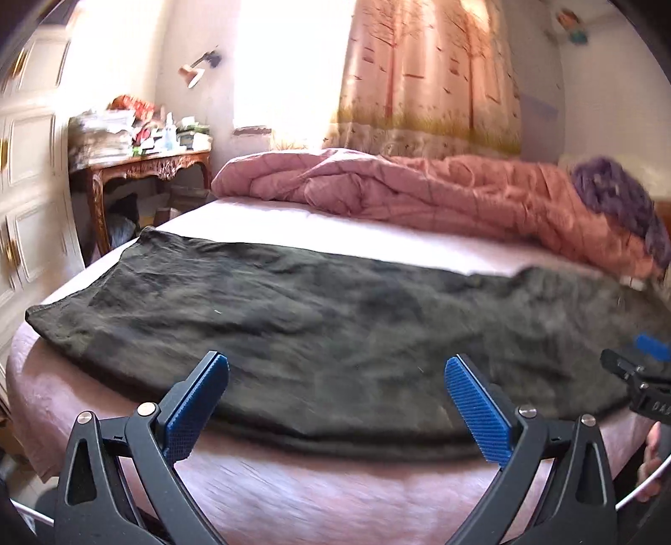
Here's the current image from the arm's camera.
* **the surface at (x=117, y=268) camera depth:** 24.9 cm
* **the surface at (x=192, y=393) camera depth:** 7.4 cm
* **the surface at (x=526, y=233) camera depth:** 57.8 cm
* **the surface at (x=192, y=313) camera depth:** 20.9 cm
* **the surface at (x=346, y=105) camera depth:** 119.1 cm
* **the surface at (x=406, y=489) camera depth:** 10.1 cm
